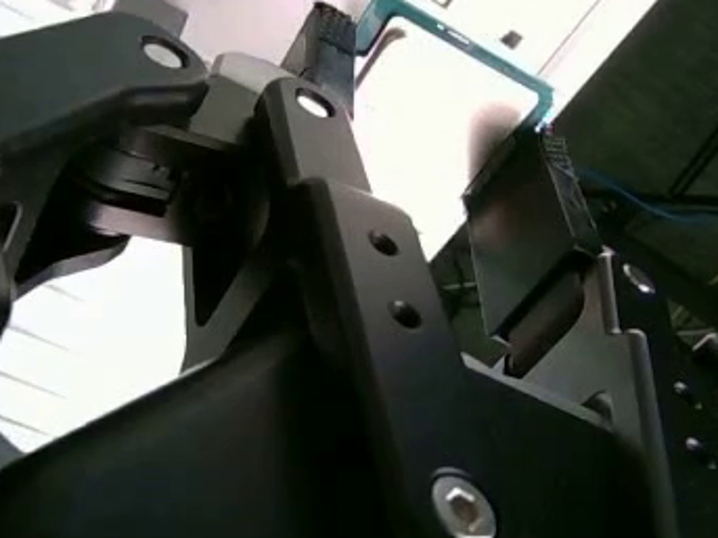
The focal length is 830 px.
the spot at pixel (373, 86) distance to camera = 14.6 centimetres
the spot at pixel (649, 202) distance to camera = 133.2 centimetres
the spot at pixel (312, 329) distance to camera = 8.5 centimetres
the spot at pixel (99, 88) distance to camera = 9.6 centimetres
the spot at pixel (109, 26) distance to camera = 10.8 centimetres
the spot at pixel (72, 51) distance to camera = 10.0 centimetres
